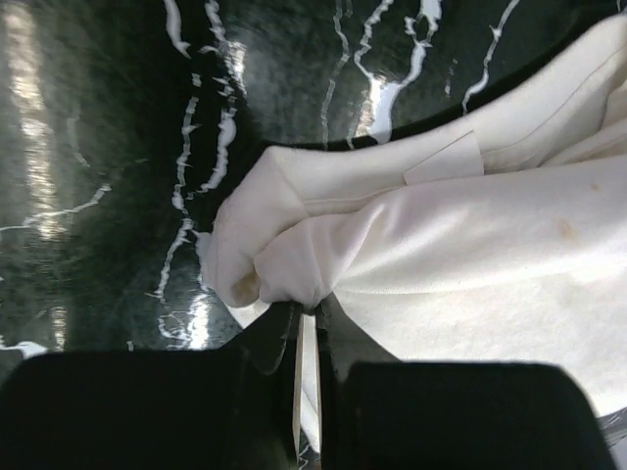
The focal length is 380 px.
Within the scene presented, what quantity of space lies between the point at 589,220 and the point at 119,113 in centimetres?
18.6

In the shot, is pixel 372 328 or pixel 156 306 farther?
pixel 372 328

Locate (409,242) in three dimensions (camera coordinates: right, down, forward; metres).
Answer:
(0.035, 0.001, 0.141)

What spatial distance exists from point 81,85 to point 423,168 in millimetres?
111

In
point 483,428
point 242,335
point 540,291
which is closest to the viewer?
point 483,428

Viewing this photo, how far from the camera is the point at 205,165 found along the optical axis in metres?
0.117

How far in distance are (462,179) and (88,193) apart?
128 millimetres

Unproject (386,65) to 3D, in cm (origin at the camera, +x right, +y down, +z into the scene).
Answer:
(2.2, -5.4, 11.8)

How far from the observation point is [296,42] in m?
0.105

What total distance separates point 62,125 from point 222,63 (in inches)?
1.75

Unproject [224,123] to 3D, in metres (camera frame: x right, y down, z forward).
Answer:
(-0.026, -0.034, 0.111)

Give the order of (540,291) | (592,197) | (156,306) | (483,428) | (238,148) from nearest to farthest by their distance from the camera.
(483,428) → (238,148) → (156,306) → (592,197) → (540,291)

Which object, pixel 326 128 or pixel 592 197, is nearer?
pixel 326 128

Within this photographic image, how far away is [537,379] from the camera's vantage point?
0.104 ft

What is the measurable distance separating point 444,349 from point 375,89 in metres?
0.130

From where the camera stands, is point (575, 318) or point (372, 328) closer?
point (372, 328)

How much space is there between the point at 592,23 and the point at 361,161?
0.097 meters

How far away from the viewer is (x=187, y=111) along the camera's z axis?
0.106 meters

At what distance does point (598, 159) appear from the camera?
16.4 cm

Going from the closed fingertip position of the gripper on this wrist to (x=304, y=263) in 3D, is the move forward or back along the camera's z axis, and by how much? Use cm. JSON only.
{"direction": "back", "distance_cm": 2.6}

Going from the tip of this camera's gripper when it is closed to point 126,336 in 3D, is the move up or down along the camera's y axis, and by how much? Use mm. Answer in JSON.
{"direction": "down", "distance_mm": 18}

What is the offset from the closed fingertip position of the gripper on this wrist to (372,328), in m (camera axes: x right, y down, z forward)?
(0.027, 0.020, 0.019)

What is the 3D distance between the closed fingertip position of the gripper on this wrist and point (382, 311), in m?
0.038

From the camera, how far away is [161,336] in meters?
0.152

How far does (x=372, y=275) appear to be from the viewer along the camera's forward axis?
0.146 meters

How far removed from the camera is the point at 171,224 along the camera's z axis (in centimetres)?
12.5

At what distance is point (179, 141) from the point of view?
11.0 cm
